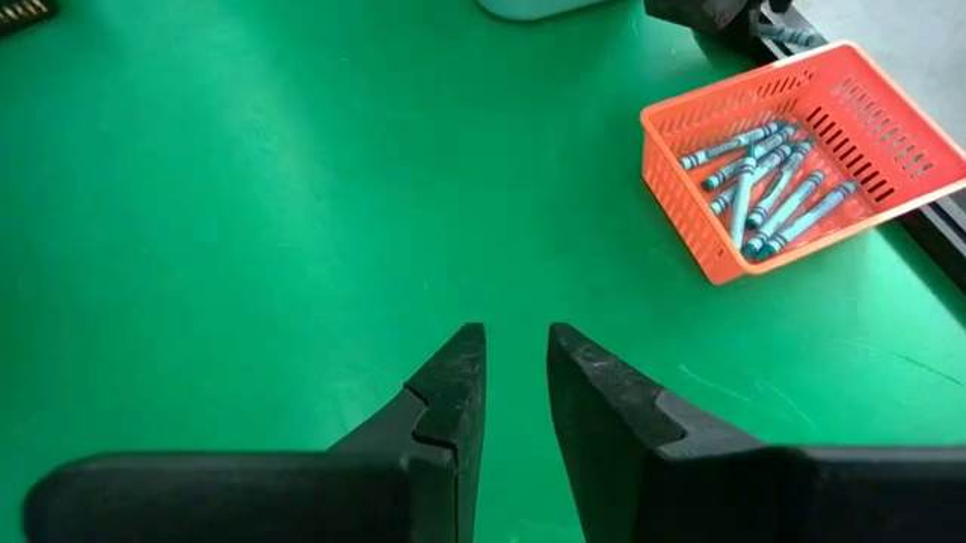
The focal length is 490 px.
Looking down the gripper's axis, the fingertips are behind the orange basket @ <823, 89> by 24.7 cm.
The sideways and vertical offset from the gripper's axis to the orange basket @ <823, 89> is 21.7 cm right and 5.4 cm up.
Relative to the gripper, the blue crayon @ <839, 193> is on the right.
